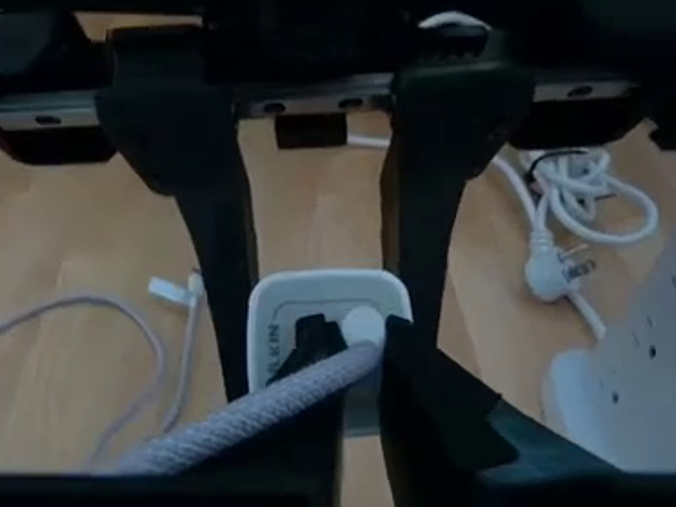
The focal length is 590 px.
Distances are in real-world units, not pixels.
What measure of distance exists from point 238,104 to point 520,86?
0.221 ft

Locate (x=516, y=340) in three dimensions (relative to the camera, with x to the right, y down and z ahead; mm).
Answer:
(111, 54, 375)

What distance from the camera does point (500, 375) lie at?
355 mm

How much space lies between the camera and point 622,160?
535 mm

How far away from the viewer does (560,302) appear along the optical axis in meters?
0.403

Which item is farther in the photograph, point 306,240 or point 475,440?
point 306,240

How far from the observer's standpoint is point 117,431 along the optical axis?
29.7 centimetres

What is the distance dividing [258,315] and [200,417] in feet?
0.727

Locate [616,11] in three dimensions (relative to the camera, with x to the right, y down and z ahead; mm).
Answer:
(64, -55, 138)

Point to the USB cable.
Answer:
[66, 300]

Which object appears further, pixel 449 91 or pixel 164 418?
pixel 164 418

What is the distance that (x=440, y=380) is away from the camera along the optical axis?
0.262 feet

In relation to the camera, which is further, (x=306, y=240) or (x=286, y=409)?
(x=306, y=240)

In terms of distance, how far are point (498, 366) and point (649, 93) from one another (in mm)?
223

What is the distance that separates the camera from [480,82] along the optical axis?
14.0cm

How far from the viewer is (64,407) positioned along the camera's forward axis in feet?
0.989

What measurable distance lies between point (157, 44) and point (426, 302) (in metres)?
0.089

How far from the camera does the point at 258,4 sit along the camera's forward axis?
0.461 ft
